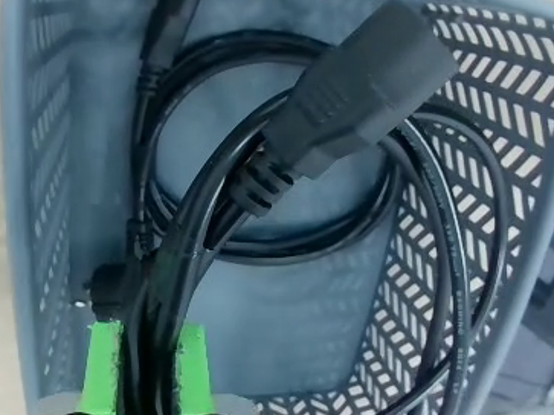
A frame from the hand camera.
In this image, the depth of the spot at (547,322) is roughly 1287 mm.
In this image, the depth of the spot at (95,403) is roughly 104 mm.
In this image, the depth of the spot at (388,116) is roughly 108 mm.
